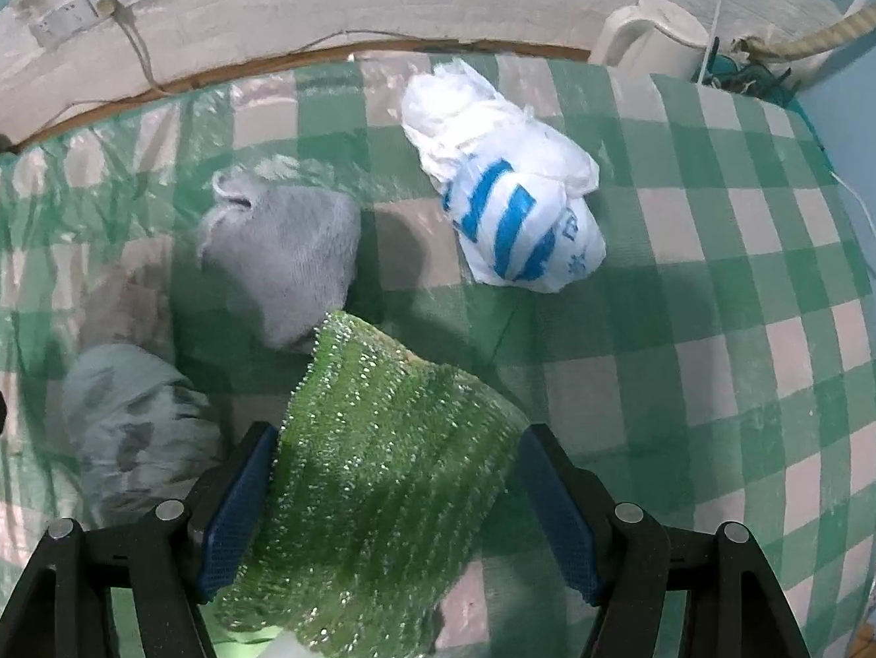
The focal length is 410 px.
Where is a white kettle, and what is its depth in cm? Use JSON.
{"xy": [660, 37], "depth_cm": 36.1}
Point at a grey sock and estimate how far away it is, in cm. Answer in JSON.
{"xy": [286, 243], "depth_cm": 10.4}
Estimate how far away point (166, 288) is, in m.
0.151
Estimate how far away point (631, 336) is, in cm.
14.1
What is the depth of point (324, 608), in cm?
10.0
